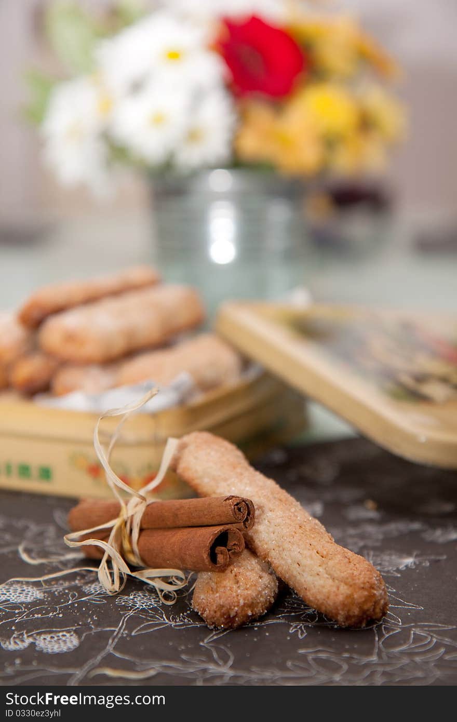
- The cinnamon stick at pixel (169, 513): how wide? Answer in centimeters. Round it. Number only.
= 1
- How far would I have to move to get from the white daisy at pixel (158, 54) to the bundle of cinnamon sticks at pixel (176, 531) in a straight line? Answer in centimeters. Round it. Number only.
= 43
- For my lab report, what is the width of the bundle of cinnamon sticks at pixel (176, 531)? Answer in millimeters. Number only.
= 26
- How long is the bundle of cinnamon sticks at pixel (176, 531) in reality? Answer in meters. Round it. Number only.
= 0.07
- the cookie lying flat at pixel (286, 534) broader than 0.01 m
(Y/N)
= Y.
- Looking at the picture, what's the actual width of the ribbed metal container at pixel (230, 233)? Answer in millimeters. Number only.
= 106
